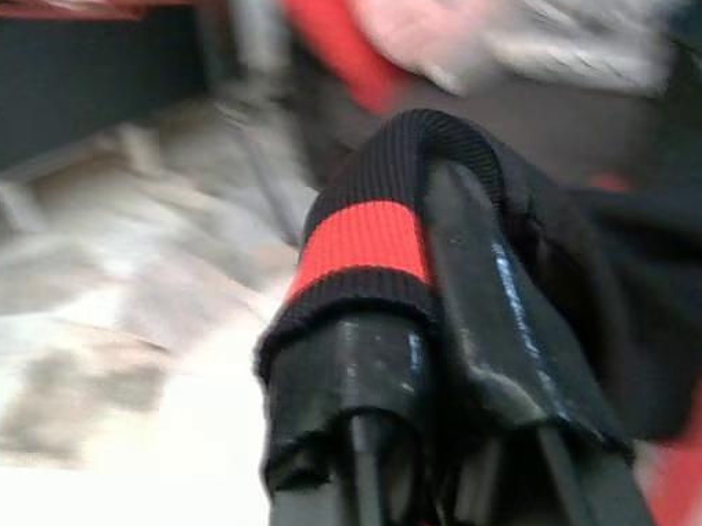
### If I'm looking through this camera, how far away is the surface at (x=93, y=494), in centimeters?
99.8cm

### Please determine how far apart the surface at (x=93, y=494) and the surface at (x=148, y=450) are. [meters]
0.114m

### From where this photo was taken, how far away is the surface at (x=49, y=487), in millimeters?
1011mm

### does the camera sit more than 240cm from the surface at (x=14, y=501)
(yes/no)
no

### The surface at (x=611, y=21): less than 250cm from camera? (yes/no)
yes

